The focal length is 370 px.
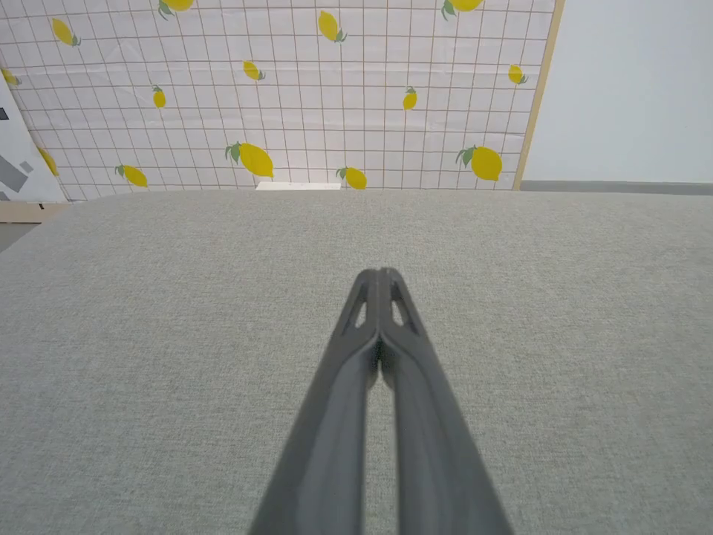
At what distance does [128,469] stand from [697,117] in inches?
57.26

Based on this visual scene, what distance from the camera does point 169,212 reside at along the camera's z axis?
0.402 metres

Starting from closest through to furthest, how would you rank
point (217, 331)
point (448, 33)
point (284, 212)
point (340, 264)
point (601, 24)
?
point (217, 331) → point (340, 264) → point (284, 212) → point (448, 33) → point (601, 24)

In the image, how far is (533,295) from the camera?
0.268 metres

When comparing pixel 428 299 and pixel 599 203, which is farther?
pixel 599 203

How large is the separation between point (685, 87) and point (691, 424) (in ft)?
3.888

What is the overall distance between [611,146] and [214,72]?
43.80 inches

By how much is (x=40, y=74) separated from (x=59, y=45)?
0.321ft

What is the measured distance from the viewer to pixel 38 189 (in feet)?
3.356

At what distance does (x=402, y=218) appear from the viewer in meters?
0.371

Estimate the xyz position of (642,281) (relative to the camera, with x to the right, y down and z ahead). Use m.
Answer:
(0.229, 0.011, 0.280)

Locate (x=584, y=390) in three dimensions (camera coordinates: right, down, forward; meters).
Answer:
(0.133, 0.072, 0.207)

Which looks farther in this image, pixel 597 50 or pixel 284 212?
pixel 597 50

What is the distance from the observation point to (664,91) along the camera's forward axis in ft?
3.060

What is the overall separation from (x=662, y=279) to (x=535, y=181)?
3.067 feet

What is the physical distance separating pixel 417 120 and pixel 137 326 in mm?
769

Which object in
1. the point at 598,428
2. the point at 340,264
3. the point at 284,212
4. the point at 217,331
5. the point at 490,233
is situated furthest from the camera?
the point at 284,212

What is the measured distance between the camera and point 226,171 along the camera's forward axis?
0.955 meters

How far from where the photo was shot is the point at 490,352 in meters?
0.229

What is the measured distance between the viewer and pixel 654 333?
0.237 meters

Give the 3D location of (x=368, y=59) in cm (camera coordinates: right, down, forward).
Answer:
(2.7, -45.8, 77.3)

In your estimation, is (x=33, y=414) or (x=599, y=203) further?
(x=599, y=203)

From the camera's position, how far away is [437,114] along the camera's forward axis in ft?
2.742
